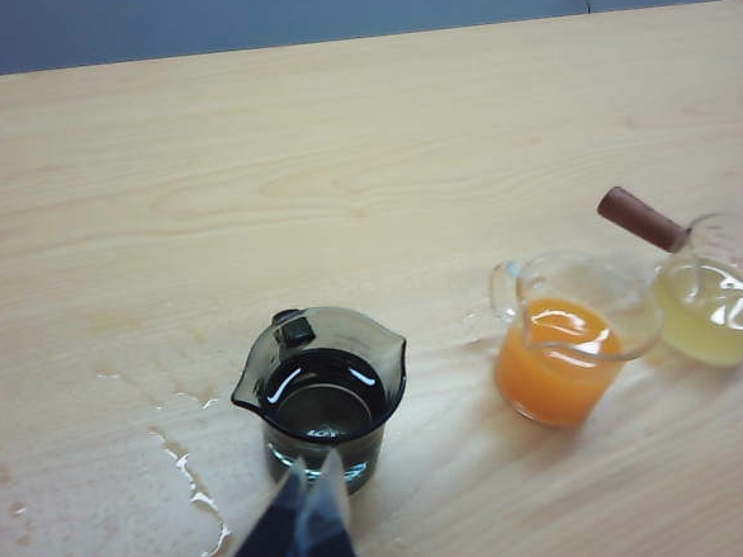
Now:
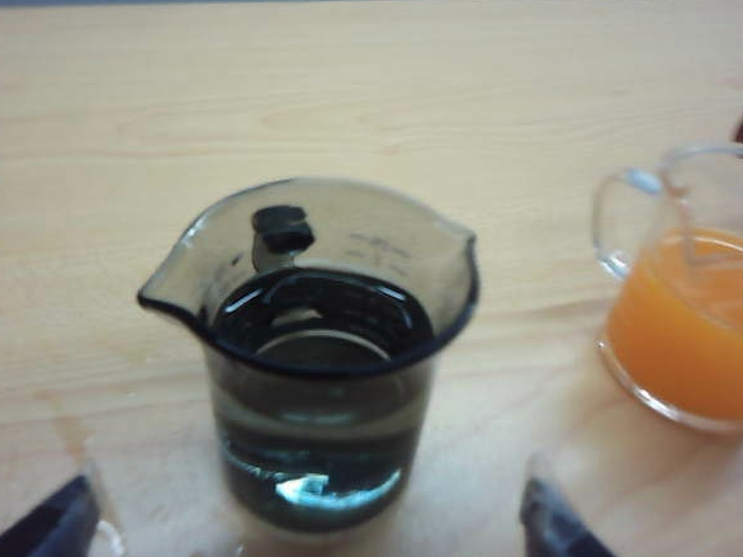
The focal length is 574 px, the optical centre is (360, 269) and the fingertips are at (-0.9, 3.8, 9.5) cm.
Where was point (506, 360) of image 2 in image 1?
[435, 385]
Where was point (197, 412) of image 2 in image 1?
[248, 435]
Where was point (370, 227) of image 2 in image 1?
[348, 332]
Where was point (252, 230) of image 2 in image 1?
[281, 338]
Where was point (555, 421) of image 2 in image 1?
[463, 424]
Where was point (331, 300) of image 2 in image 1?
[326, 369]
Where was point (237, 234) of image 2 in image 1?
[273, 346]
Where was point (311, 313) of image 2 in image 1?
[314, 377]
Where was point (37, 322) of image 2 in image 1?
[136, 380]
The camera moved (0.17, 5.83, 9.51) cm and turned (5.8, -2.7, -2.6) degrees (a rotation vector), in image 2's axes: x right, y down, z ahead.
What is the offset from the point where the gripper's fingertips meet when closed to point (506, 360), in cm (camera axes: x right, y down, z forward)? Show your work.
In image 1: (435, 385)
Lens distortion: small
Without the rotation = (435, 385) rotated by (-5.8, 2.7, 2.6) degrees = (458, 452)
Parallax in y = 452 - 360 = 92 px
Pixels from centre = 452 - 269 = 183 px
Depth = (focal length * move down - pixels from centre * move ahead) / parallax = (574 * 5.83 - 183 * 9.51) / 92 = (3346.42 - 1740.33) / 92 = 1606.09 / 92 = 17.5 cm
Right of the camera = (x - centre x) * depth / focal length = (506 - 360) * 17.5 / 574 = 4.5 cm
Down from the camera = (y - centre y) * depth / focal length = (360 - 269) * 17.5 / 574 = 2.8 cm
Offset = (right, down, depth) - fingertips = (4.5, 2.8, 17.5) - (-0.9, 3.8, 9.5) = (5.4, -1.0, 8.0) cm
Between the fingers? no
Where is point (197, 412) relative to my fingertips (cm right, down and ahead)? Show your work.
In image 1: (248, 435)
Lens distortion: small
Without the rotation = (248, 435) rotated by (-5.8, 2.7, 2.6) degrees = (264, 493)
Parallax in y = 493 - 412 = 81 px
Pixels from centre = 493 - 269 = 224 px
Depth = (focal length * move down - pixels from centre * move ahead) / parallax = (574 * 5.83 - 224 * 9.51) / 81 = (3346.42 - 2130.24) / 81 = 1216.18 / 81 = 15.0 cm
Right of the camera = (x - centre x) * depth / focal length = (197 - 360) * 15.0 / 574 = -4.3 cm
Down from the camera = (y - centre y) * depth / focal length = (412 - 269) * 15.0 / 574 = 3.7 cm
Offset = (right, down, depth) - fingertips = (-4.3, 3.7, 15.0) - (-0.9, 3.8, 9.5) = (-3.4, -0.1, 5.5) cm
Between the fingers? no
